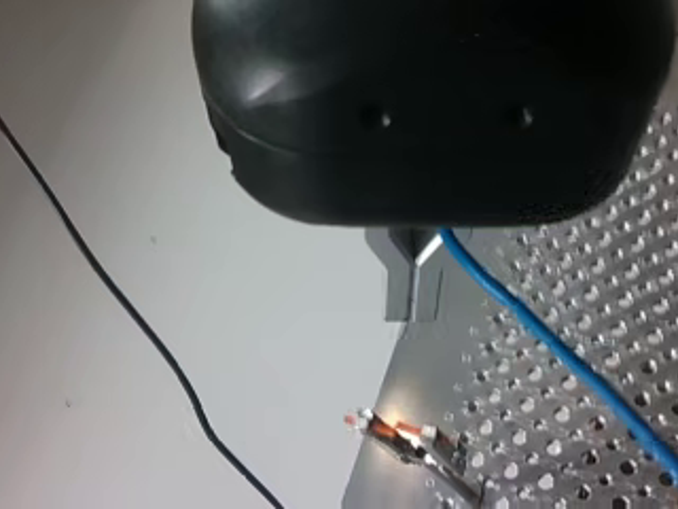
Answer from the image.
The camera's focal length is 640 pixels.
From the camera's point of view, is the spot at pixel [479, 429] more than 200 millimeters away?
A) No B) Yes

B

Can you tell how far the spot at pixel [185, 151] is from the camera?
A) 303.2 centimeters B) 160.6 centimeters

B

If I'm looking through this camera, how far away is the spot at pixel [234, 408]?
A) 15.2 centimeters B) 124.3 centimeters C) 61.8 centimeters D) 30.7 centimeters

B

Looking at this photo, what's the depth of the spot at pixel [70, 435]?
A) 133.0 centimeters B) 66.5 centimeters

A

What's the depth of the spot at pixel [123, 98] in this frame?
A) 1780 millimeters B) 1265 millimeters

A

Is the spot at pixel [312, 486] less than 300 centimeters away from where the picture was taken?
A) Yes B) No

A

